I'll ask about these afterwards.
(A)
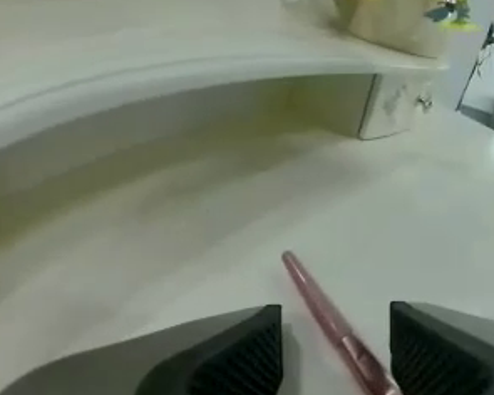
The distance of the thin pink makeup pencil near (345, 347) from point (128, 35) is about 0.233 m.
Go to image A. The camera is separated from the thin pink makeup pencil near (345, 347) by 0.098 m.
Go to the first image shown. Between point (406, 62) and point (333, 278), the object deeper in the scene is point (406, 62).
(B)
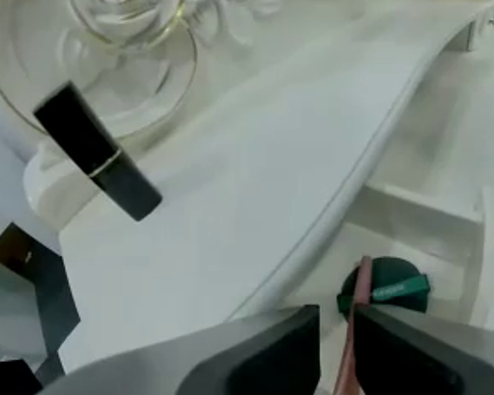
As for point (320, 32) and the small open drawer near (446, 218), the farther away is point (320, 32).
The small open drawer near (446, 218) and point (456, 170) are 0.107 m apart.
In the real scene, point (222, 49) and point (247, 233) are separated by 0.145 m, point to point.
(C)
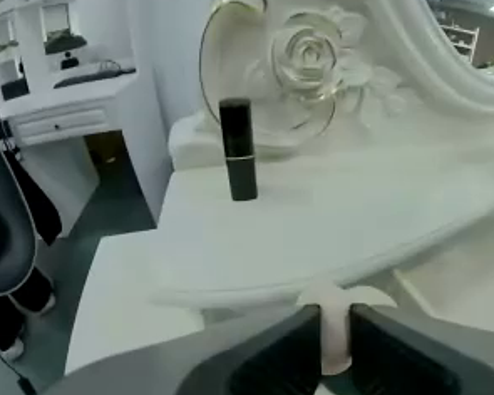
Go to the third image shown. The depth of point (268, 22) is 0.170 m.
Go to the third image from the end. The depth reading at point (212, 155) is 0.214 m.
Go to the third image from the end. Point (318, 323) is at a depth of 0.110 m.
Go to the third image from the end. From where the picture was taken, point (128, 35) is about 0.167 m away.
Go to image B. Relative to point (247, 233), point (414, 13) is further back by 0.116 m.
